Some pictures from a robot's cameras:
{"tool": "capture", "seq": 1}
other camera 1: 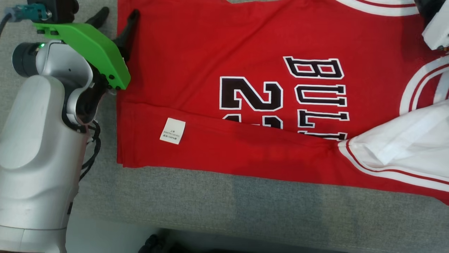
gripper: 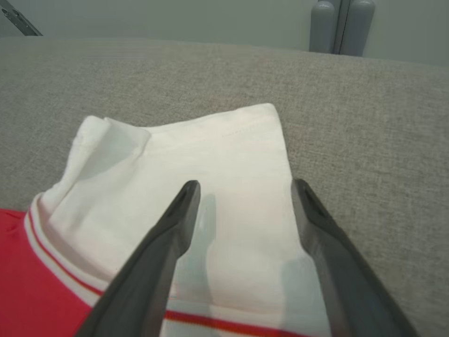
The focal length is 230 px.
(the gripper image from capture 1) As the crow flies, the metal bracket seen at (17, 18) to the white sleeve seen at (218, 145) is 102.4 centimetres.
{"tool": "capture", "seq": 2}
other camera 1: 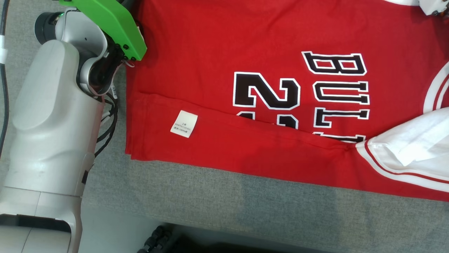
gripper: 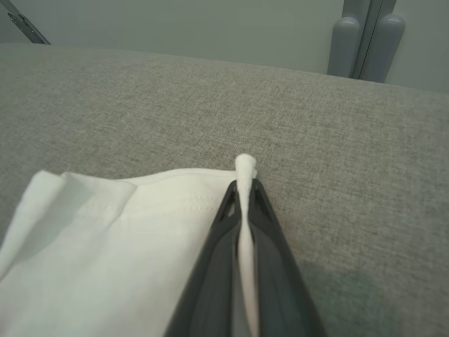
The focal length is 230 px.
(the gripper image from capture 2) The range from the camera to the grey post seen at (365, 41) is 34.3 centimetres.
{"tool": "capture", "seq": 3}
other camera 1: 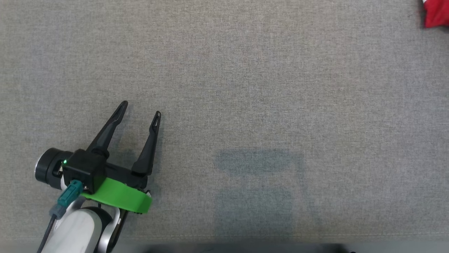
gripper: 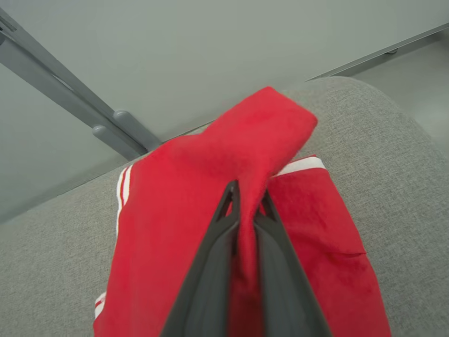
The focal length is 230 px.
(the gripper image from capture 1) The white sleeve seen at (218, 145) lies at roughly 13.4 centimetres from the camera.
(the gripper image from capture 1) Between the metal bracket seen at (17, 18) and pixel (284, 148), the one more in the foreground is pixel (284, 148).
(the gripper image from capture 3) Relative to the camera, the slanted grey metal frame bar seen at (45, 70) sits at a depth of 43.1 centimetres.
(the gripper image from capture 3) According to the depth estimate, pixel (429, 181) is 17.2 centimetres from the camera.
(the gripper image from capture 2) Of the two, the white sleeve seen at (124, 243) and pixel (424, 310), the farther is the white sleeve seen at (124, 243).
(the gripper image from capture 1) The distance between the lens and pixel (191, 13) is 48.0 centimetres.
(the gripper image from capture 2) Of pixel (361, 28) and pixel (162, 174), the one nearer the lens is pixel (162, 174).
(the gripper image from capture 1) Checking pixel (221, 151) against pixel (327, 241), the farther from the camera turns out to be pixel (221, 151).
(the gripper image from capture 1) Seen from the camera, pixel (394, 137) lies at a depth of 11.7 centimetres.
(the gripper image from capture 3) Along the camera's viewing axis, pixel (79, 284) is 20.7 centimetres out.
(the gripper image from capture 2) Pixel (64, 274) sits 8.9 centimetres from the camera.
